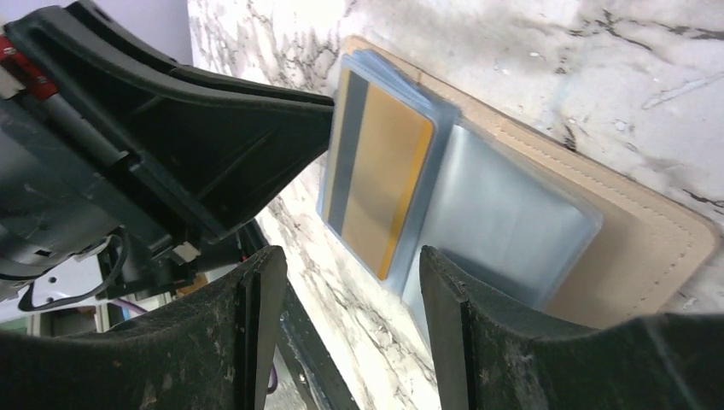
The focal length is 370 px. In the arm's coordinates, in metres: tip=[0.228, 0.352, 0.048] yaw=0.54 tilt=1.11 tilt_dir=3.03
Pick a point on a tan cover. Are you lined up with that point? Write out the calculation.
Tan cover: pixel (655, 243)
Spot straight below the gripper: (393, 242)
Gap right in the picture ~ 0.087 m
Gap up in the picture ~ 0.026 m
Picture right, in the arm's axes = (cos(yaw), sin(yaw)) = (cos(0.54), sin(0.54)) = (0.858, 0.514)
Picture up, in the arm's axes = (-sin(yaw), cos(yaw)) = (-0.514, 0.858)
Move = gap right * picture right + gap up * picture up = 0.087 * (0.858, 0.514) + 0.026 * (-0.514, 0.858) = (0.061, 0.067) m
Goal = tip + move = (0.228, 0.352) + (0.061, 0.067) = (0.289, 0.419) m
Length of the move = sqrt(0.061**2 + 0.067**2) = 0.091 m
Lined up (within 0.02 m)? 0.091 >= 0.02, so no
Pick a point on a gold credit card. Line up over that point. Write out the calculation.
Gold credit card: pixel (383, 131)
Spot straight below the gripper: (393, 242)
Gap right in the picture ~ -0.003 m
Gap up in the picture ~ 0.047 m
Picture right, in the arm's axes = (cos(yaw), sin(yaw)) = (cos(0.54), sin(0.54)) = (0.858, 0.514)
Picture up, in the arm's axes = (-sin(yaw), cos(yaw)) = (-0.514, 0.858)
Move = gap right * picture right + gap up * picture up = -0.003 * (0.858, 0.514) + 0.047 * (-0.514, 0.858) = (-0.027, 0.039) m
Goal = tip + move = (0.228, 0.352) + (-0.027, 0.039) = (0.201, 0.391) m
Length of the move = sqrt((-0.027)**2 + 0.039**2) = 0.047 m
Lined up already (within 0.02 m)? 0.047 >= 0.02, so no
